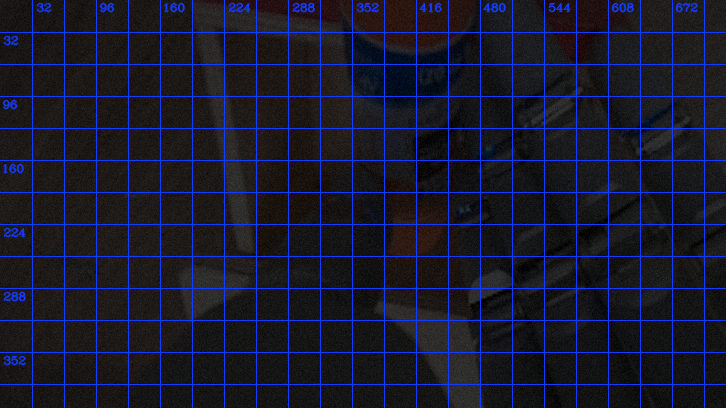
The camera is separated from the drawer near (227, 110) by 6.7 in.
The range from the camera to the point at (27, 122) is 13.2 in.
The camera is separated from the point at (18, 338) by 19.6 in.
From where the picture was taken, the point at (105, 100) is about 12.4 in away.
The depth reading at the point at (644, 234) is 3.5 in.
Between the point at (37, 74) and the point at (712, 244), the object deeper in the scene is the point at (37, 74).
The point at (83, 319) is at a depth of 18.3 in.
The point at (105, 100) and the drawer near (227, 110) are 6.7 in apart.
